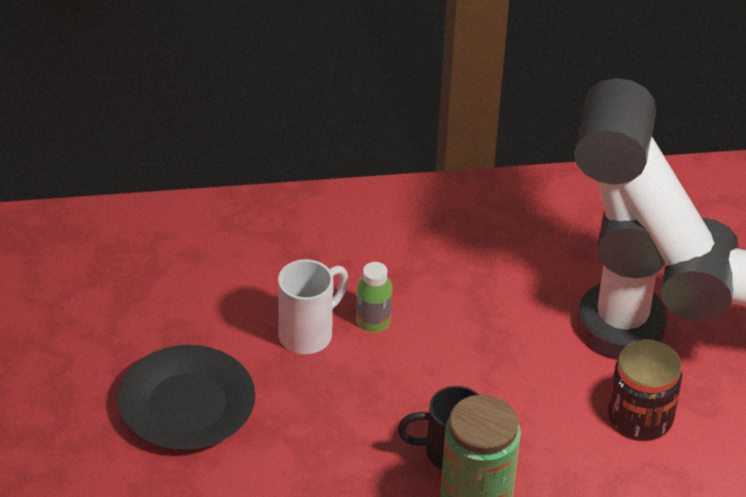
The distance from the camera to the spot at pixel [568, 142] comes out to four hundred sixty-two centimetres.
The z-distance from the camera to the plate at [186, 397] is two hundred ninety-three centimetres.
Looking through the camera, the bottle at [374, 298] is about two hundred ninety-seven centimetres away.
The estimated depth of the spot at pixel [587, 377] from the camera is two hundred ninety-seven centimetres.
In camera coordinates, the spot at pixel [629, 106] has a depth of two hundred seventy-seven centimetres.
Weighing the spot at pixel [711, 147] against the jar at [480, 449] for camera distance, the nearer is the jar at [480, 449].
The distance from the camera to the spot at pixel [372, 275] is two hundred ninety-six centimetres.
